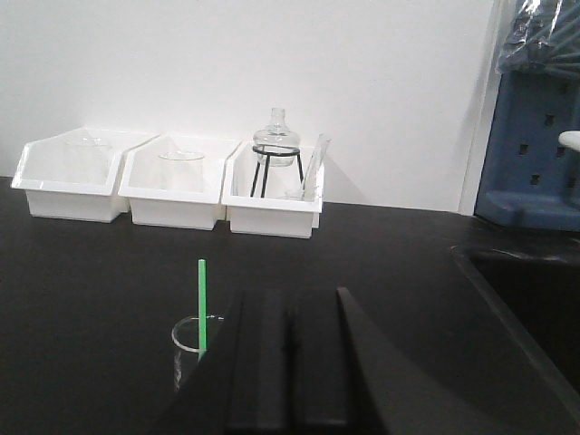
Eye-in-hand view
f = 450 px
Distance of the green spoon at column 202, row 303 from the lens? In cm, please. Somewhere near 37.3 cm.
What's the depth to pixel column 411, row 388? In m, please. Somewhere near 0.073 m.
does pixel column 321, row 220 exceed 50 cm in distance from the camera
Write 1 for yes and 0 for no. 1
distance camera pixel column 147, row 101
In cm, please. I'd estimate 86.0 cm.
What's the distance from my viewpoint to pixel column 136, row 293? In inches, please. It's 20.2 in away.
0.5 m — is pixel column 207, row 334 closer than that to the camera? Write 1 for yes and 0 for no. 1
